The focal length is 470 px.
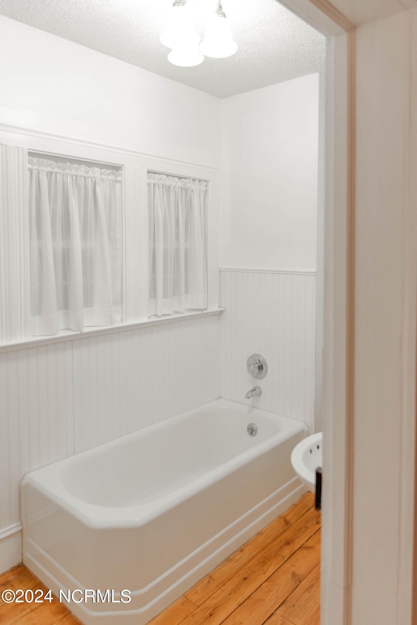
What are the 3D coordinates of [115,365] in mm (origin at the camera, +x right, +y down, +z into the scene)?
(-544, 311, 2730)

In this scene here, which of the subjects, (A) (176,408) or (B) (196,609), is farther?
(A) (176,408)

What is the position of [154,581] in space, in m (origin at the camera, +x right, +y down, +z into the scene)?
(-0.23, 1.15, 2.01)

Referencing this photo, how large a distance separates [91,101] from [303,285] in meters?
1.63

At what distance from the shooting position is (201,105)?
3.13 m

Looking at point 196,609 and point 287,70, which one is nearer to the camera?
point 196,609

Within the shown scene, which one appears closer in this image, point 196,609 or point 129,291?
point 196,609

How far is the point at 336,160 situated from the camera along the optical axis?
698 mm

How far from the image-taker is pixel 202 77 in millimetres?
2877

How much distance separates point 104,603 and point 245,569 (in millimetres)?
710

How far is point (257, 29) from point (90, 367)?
192 centimetres

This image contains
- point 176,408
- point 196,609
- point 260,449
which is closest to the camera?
point 196,609

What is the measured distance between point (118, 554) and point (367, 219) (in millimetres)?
1755

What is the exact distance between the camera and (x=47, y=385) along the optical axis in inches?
95.0

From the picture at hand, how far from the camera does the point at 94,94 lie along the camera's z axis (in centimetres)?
251

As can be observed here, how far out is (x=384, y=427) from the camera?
2.27ft

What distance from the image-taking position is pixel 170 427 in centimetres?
301

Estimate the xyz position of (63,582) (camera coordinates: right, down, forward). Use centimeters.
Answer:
(-64, 120, 208)

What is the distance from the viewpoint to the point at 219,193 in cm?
334

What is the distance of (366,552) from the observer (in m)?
0.72

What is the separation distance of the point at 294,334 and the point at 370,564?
2386 millimetres

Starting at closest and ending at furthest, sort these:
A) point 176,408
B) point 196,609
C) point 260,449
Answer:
point 196,609 < point 260,449 < point 176,408

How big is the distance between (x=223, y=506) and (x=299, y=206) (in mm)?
1832
